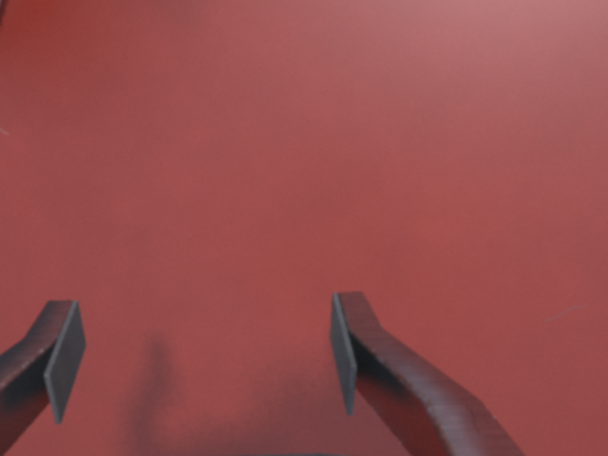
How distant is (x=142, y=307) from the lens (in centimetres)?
25.1

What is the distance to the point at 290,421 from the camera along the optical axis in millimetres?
247

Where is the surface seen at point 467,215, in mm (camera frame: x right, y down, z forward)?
(56, -4, 218)

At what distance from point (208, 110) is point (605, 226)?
14.2cm

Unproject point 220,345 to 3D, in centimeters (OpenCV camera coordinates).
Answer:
(-3.4, 4.8, 24.7)

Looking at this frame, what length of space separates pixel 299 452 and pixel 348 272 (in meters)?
0.079

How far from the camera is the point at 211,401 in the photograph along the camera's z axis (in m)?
0.253

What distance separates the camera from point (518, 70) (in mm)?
206

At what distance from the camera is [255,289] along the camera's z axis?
23.9 cm

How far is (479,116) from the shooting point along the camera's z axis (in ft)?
0.691

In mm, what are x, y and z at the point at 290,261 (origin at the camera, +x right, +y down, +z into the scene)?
(-6, 13, 234)

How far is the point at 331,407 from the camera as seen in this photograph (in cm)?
24.2

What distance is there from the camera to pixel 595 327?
0.217 metres

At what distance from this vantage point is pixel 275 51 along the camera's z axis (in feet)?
0.720
